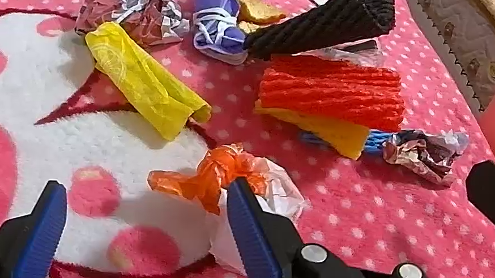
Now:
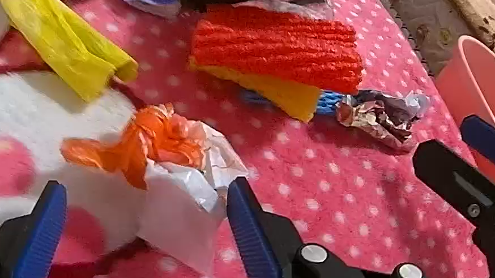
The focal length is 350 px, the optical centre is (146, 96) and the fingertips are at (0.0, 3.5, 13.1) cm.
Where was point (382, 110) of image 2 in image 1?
[423, 148]
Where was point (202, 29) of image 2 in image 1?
[267, 75]
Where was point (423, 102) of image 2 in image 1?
[463, 139]
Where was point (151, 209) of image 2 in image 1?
[221, 231]
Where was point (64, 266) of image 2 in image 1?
[142, 277]
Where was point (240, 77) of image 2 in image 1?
[299, 120]
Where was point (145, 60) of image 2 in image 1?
[216, 103]
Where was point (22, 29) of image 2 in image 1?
[109, 73]
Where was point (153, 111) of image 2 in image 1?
[226, 149]
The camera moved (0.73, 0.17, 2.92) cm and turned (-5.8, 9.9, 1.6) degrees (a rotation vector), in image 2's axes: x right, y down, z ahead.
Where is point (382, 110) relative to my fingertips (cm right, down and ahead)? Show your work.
Match in image 1: (423, 148)
Lens distortion: too large to triangulate
Depth by eye: about 18.7 cm
Right of the camera: about 15.1 cm
Down from the camera: about 0.9 cm
From the fingertips = (right, down, depth) - fingertips = (15.1, 0.9, 18.7) - (0.0, 3.5, 13.1) = (15.1, -2.6, 5.6) cm
Between the fingers? no
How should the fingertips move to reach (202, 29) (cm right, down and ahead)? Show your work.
Match in image 1: (267, 75)
Lens distortion: too large to triangulate
Depth by eye: about 16.7 cm
Right of the camera = (x - centre x) * depth / focal length = (202 - 146) * 16.7 / 350 = 2.7 cm
Down from the camera = (y - centre y) * depth / focal length = (29 - 96) * 16.7 / 350 = -3.2 cm
From the fingertips = (right, down, depth) - fingertips = (2.7, -3.2, 16.7) - (0.0, 3.5, 13.1) = (2.7, -6.7, 3.6) cm
Between the fingers? no
